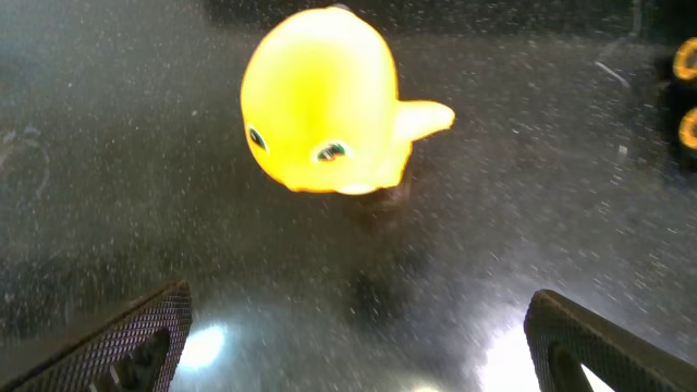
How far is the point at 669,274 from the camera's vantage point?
198mm

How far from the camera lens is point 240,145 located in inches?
10.68

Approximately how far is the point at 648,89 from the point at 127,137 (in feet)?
1.25

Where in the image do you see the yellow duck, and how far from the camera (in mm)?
(321, 103), 122 mm

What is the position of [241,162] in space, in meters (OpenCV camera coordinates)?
(-0.075, -0.026, 0.268)

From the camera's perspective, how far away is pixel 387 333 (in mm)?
222

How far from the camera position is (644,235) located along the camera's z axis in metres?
0.20

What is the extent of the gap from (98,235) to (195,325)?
11.4 centimetres

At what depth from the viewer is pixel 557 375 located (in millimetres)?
79

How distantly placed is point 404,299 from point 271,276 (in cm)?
9.2

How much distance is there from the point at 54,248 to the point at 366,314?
0.26 meters

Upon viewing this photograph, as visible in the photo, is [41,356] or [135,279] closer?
[41,356]

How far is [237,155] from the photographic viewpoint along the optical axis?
0.27 meters

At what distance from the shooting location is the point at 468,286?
0.716ft

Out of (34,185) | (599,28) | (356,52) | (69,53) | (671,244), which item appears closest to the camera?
(356,52)

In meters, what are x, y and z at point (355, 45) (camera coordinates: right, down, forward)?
(0.005, -0.053, 0.124)

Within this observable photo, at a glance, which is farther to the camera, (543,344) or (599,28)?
(599,28)

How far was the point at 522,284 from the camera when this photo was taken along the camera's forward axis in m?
0.21
